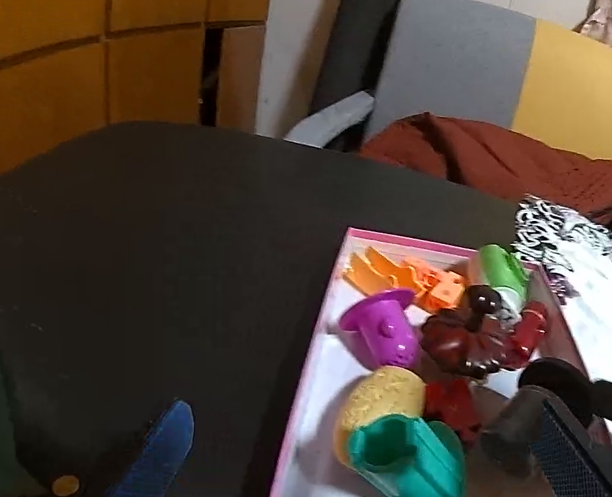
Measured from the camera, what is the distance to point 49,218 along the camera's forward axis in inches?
15.76

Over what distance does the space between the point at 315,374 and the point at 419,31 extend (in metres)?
1.031

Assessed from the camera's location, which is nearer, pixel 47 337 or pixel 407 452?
pixel 407 452

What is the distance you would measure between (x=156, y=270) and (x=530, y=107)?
3.242 ft

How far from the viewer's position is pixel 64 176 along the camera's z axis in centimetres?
49.1

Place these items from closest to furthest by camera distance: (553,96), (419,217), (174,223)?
(174,223), (419,217), (553,96)

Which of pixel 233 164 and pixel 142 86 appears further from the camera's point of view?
pixel 142 86

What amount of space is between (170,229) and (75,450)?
24.4 cm

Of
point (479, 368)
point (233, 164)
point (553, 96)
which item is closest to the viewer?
point (479, 368)

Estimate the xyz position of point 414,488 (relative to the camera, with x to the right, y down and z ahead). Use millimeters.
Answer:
(44, 102, 146)

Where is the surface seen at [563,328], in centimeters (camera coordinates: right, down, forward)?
(20.3, 6.1, 26.8)

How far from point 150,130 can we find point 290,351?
54.1cm

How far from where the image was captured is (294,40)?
134.6 centimetres

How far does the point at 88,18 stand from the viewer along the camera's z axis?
0.638m

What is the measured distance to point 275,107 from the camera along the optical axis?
1.508 metres

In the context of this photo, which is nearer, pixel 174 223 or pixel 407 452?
pixel 407 452

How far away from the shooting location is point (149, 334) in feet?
0.910

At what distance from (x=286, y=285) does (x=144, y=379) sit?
14.1 centimetres

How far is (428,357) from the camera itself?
0.271 metres

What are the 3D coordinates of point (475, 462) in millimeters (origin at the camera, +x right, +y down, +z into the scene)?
(97, 125, 197)

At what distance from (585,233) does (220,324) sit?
504 millimetres

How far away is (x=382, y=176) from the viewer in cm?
54.9

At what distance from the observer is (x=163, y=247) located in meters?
0.368
